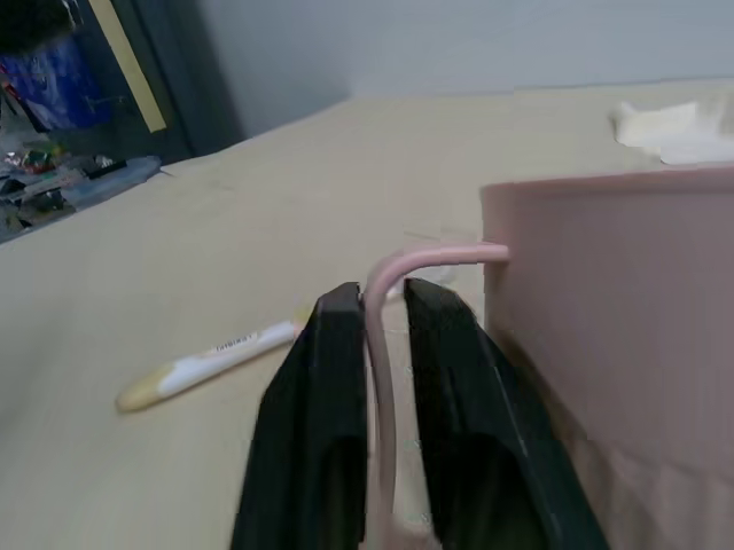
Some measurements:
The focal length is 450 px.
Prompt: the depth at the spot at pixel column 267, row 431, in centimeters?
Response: Around 6.5 cm.

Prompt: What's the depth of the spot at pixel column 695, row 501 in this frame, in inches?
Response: It's 2.6 in away.

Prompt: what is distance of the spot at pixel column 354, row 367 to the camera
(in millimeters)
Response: It's about 67 mm away.

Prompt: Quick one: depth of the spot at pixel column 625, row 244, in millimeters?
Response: I'd estimate 66 mm.

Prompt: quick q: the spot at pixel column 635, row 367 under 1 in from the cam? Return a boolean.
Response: False

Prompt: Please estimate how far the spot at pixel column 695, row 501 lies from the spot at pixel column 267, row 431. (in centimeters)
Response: Straight line: 6.4 cm.

